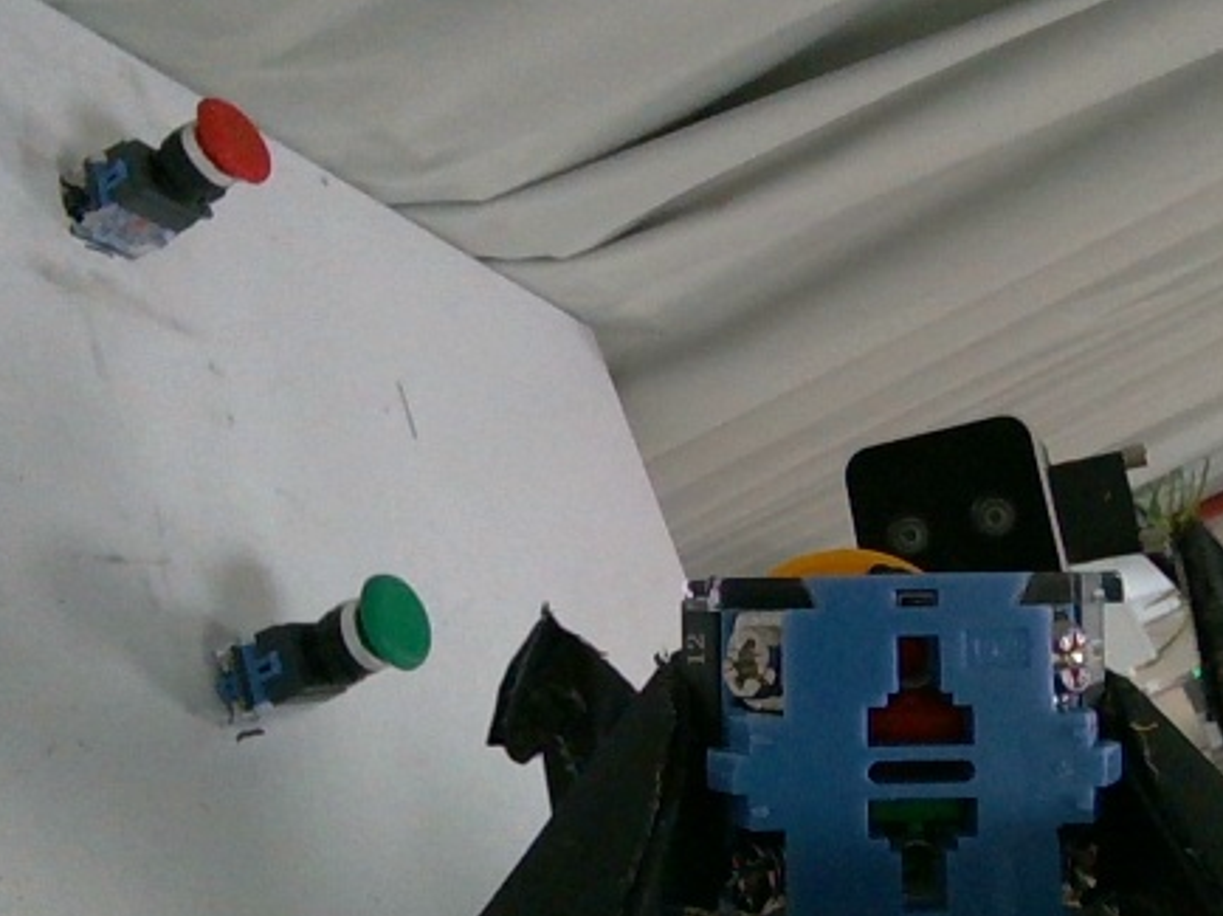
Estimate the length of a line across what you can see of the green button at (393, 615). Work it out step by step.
Real size ≈ 3.4 cm
Edges: (393, 576), (393, 666)
Size in pixels = 666 - 576 = 90 px
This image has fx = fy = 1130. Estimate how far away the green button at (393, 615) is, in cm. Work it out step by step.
Distance from the camera = focal length * real size / size in pixels = 1130 * 3.4 / 90 = 42.7 cm
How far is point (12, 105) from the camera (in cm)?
45.5
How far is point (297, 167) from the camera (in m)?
0.632
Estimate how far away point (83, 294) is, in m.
0.445
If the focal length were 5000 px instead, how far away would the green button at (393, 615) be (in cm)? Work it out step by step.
Distance from the camera = focal length * real size / size in pixels = 5000 * 3.4 / 90 = 188.9 cm
